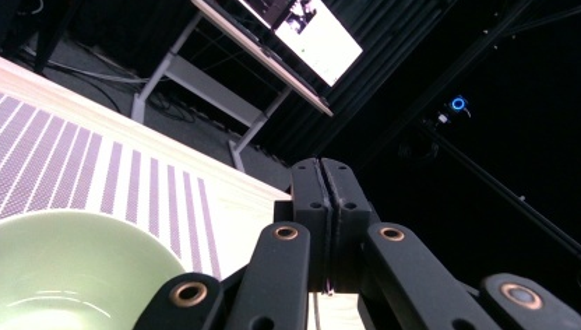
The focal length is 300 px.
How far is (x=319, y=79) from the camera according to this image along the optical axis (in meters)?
2.30

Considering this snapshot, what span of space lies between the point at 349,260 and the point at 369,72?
272.4 cm

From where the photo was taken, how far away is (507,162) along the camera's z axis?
1.33 meters

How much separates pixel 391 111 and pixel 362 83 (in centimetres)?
104.9

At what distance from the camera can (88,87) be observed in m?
1.68

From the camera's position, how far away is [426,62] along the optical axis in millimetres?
1550

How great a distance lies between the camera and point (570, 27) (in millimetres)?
1327

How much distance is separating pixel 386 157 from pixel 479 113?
512 millimetres

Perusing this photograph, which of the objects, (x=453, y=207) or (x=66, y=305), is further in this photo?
(x=453, y=207)

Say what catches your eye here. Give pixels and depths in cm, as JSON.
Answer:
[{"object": "bowl", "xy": [73, 269], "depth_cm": 18.2}]

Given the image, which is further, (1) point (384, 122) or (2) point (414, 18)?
(2) point (414, 18)

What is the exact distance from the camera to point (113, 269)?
0.19 m

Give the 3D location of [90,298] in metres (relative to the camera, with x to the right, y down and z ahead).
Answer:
(-0.126, 0.084, 0.190)

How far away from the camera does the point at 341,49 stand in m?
2.06

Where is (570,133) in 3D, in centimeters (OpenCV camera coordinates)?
(112.6, -12.6, 120.5)

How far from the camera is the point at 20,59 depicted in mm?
1406

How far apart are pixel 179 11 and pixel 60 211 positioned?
2137 mm

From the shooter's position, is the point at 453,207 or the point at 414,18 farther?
the point at 414,18
